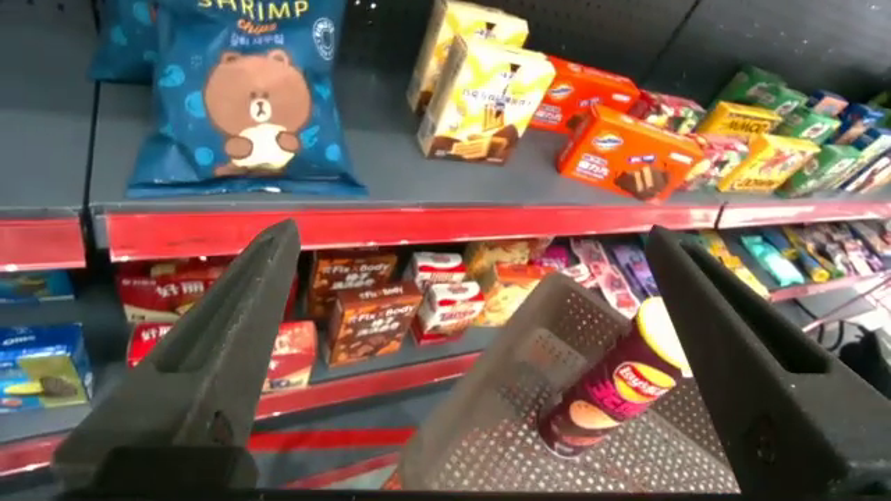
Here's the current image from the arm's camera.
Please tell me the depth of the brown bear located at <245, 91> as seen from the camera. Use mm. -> 352 mm.
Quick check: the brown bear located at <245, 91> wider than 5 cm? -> Yep.
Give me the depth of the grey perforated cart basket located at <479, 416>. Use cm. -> 47.2 cm.
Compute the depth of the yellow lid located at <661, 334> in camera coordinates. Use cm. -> 35.7 cm.
